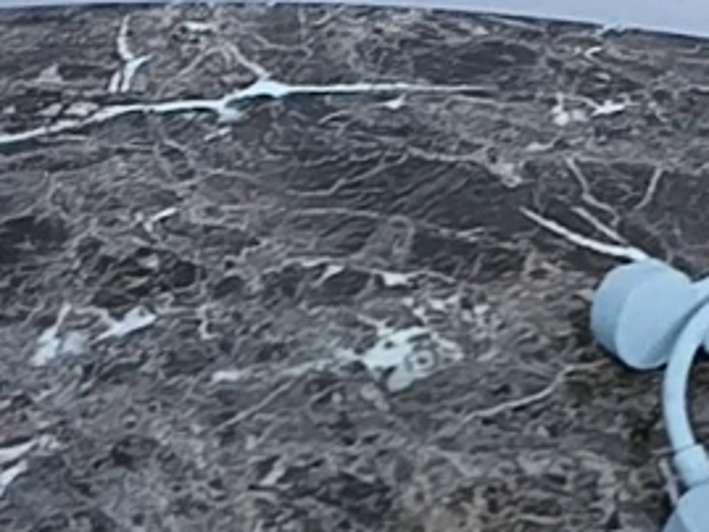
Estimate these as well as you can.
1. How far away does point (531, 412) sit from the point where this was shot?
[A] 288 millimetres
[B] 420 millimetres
A
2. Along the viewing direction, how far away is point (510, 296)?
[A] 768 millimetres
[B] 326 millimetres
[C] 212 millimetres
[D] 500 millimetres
B
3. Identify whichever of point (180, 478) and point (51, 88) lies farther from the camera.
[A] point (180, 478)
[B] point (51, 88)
B
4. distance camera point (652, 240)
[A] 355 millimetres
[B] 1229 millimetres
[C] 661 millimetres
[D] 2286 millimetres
A
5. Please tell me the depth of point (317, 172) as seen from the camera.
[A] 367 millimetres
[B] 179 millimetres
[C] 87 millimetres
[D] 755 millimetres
A
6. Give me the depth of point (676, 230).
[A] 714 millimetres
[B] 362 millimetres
B
